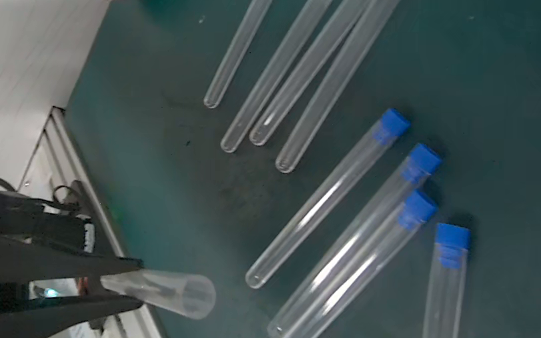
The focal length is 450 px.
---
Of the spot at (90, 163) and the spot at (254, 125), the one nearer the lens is the spot at (254, 125).
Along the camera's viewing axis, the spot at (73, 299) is 22.4 cm out.
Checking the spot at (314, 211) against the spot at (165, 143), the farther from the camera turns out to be the spot at (165, 143).
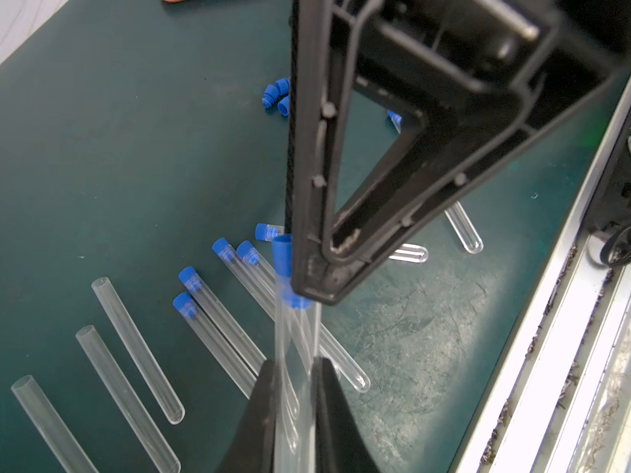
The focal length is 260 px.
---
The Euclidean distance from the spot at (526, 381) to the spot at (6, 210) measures 53.4 cm.
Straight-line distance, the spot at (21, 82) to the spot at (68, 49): 7.4 cm.
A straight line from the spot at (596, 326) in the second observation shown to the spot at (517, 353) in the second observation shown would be 6.4 cm long.
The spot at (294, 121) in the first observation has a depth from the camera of 35.8 cm.
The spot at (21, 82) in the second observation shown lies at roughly 32.7 cm from the camera.
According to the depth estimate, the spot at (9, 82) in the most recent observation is 32.8 cm from the camera.
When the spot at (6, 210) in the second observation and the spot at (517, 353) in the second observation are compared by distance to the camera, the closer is the spot at (517, 353) in the second observation.
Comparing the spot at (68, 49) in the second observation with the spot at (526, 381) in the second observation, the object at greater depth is the spot at (68, 49) in the second observation.
